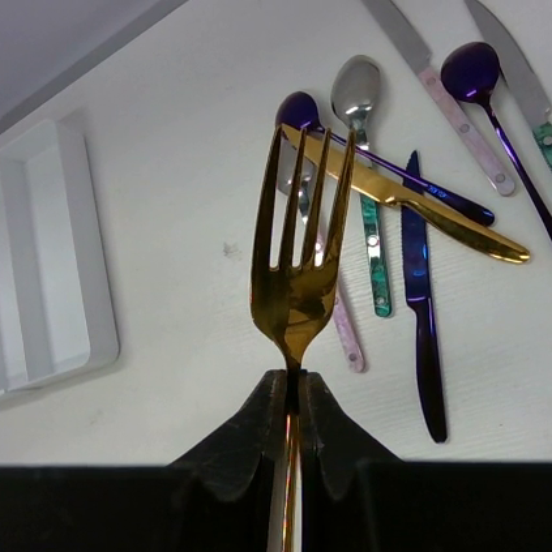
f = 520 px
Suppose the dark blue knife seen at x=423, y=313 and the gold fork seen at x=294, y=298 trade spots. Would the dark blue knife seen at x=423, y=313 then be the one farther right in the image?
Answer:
no
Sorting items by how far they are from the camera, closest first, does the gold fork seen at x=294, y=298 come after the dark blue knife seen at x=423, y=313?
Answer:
no
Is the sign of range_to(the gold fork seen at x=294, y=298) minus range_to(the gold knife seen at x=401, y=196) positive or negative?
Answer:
negative
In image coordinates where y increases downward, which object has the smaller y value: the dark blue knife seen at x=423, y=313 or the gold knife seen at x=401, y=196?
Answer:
the gold knife
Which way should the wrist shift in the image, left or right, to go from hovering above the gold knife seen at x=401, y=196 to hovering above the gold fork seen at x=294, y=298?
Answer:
left
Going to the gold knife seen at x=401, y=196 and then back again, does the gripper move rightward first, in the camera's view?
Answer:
yes
